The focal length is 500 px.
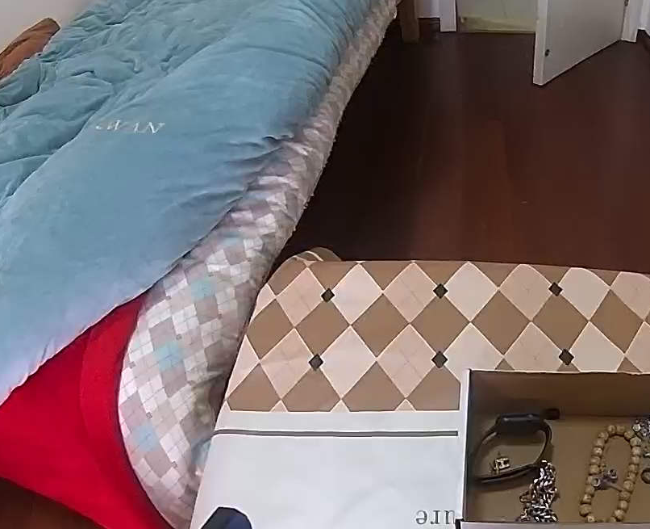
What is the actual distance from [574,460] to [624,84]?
1.809 metres

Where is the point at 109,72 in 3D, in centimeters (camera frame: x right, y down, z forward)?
(-53.7, -47.4, 105.3)

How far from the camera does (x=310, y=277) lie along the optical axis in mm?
562

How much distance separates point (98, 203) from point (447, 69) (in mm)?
1672

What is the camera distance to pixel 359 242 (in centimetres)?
124.5

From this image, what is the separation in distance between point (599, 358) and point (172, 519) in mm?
501

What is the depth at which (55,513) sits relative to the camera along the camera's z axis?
36.78 inches

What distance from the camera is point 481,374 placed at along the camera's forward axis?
1.158 ft

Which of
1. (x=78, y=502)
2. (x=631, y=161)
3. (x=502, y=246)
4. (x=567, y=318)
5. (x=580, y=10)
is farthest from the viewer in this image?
(x=580, y=10)

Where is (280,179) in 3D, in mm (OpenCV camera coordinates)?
(-68, -123, 715)

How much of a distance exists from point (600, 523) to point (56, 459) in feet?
2.010

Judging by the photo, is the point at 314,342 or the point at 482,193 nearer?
the point at 314,342

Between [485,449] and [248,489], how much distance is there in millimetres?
214

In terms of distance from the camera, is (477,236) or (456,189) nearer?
(477,236)

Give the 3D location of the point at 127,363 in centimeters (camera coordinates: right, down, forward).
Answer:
(-21.3, 9.2, 48.9)

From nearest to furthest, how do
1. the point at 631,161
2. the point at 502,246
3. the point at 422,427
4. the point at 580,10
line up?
the point at 422,427 < the point at 502,246 < the point at 631,161 < the point at 580,10

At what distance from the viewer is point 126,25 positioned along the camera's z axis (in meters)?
1.384

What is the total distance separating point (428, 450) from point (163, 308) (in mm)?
326

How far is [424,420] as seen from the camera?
41.0 cm

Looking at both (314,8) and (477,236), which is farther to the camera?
(477,236)

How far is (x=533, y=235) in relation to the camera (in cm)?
113.7

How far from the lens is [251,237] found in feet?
2.096

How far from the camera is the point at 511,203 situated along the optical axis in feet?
4.025
